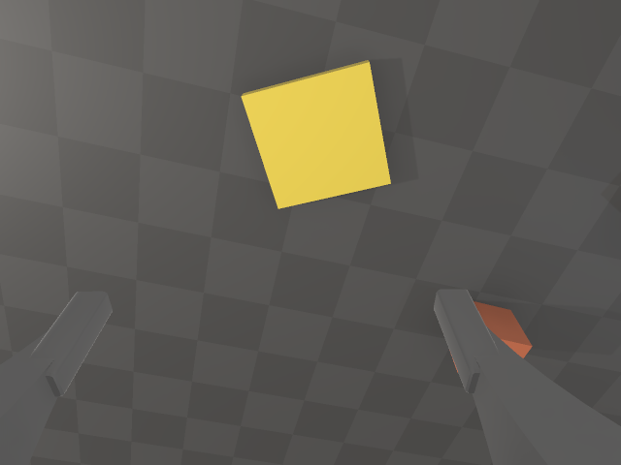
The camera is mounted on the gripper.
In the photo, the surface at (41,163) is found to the left of the gripper.
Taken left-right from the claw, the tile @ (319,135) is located 1.8 centimeters to the right.
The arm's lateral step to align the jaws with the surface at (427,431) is 13.5 centimeters to the right.
